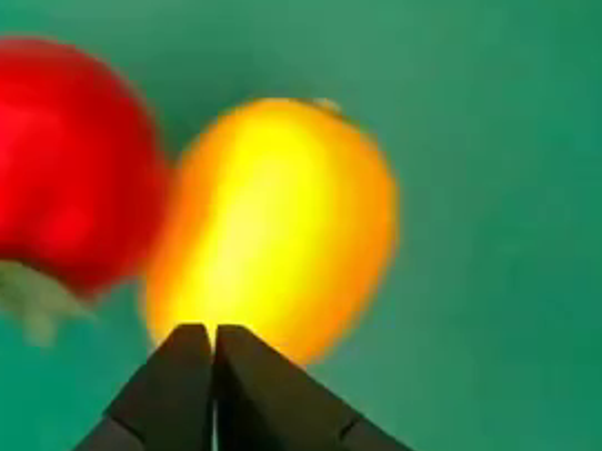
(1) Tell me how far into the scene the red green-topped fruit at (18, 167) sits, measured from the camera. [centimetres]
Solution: 14.0cm.
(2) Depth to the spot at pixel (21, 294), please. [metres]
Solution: 0.150m.
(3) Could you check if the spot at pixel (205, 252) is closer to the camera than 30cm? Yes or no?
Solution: Yes.
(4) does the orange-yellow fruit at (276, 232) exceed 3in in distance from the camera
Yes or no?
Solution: Yes.
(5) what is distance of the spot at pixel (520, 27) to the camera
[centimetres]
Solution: 22.7cm.
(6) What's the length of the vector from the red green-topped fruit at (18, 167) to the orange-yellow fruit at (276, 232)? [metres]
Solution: 0.060m.
